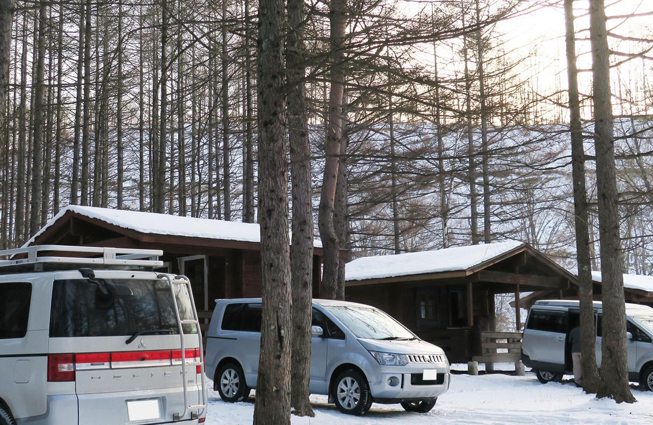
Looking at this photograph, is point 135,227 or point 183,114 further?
point 183,114

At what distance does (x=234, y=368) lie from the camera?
13.5 meters

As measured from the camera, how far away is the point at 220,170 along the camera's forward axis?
44961 millimetres

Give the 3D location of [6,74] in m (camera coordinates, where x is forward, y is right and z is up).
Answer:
(14.00, -5.94, 2.55)

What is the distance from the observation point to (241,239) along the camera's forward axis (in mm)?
21027

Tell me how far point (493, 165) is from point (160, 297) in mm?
5250

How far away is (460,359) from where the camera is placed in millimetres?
24968

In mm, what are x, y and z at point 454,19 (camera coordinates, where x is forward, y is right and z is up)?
(8239, 1352, 2047)

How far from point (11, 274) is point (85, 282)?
835 millimetres

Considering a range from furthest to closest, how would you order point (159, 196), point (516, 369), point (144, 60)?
point (144, 60) > point (159, 196) > point (516, 369)

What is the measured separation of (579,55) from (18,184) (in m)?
28.8

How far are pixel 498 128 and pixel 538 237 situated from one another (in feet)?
152

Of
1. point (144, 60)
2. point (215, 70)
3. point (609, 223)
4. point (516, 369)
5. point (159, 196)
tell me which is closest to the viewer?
point (215, 70)

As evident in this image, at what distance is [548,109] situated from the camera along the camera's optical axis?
46.2ft

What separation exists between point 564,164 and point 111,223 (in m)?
11.1

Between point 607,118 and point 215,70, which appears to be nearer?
point 215,70

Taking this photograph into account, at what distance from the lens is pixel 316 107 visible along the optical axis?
12.0 meters

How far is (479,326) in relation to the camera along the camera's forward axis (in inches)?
1030

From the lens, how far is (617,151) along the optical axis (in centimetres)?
4110

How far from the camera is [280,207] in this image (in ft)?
28.6

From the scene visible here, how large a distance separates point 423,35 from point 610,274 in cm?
780

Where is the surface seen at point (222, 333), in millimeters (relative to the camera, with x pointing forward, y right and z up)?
(13824, -1900, -2206)

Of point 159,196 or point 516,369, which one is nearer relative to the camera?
point 516,369
